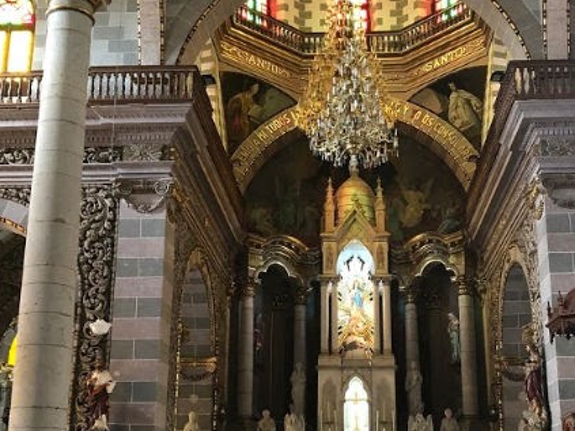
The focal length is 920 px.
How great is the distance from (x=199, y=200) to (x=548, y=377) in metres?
7.44

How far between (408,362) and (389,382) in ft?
3.86

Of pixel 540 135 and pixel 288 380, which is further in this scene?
pixel 288 380

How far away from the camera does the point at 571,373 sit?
1304 cm

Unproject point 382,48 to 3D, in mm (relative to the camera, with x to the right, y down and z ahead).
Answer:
(2493, -4361, 23985)

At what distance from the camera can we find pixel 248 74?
76.6ft

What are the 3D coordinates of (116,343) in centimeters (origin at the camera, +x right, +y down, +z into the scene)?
(-258, 193, 1389)

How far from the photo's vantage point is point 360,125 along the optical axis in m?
15.2

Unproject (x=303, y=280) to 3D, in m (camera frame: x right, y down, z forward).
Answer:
(0.43, 1.69, 23.57)

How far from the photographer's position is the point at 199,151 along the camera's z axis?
53.2ft

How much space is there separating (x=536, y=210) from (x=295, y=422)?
326 inches

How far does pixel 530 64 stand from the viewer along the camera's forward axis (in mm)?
14891

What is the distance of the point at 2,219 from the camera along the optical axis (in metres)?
15.2

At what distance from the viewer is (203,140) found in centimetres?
1631

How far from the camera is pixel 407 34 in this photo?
23796 millimetres

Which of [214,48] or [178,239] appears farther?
[214,48]

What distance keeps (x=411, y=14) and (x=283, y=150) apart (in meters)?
4.99

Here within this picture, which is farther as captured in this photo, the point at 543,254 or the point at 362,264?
the point at 362,264

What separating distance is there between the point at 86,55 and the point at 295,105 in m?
13.5

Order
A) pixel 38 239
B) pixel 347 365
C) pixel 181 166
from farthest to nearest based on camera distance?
pixel 347 365 > pixel 181 166 > pixel 38 239

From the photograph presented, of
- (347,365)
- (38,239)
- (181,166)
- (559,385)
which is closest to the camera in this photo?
(38,239)

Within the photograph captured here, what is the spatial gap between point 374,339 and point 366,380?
3.41 ft

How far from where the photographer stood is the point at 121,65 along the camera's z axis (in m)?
15.5
